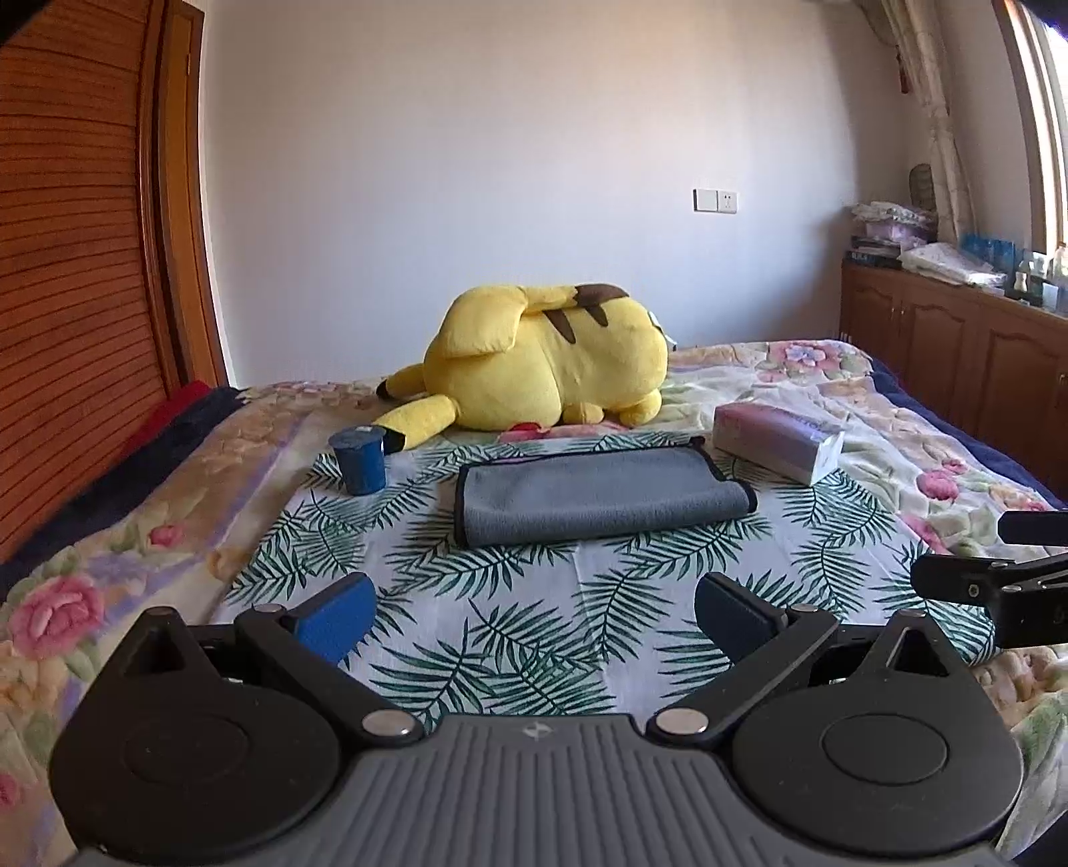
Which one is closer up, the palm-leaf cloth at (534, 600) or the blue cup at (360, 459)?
The nearer one is the palm-leaf cloth.

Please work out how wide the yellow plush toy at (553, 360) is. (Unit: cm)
It's about 20.6 cm across.

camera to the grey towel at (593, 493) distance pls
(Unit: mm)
It's roughly 492 mm from the lens.

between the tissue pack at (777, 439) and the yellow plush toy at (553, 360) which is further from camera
The yellow plush toy is the more distant one.

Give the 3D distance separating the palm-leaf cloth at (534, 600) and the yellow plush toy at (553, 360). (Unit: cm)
They're about 43.9 cm apart.

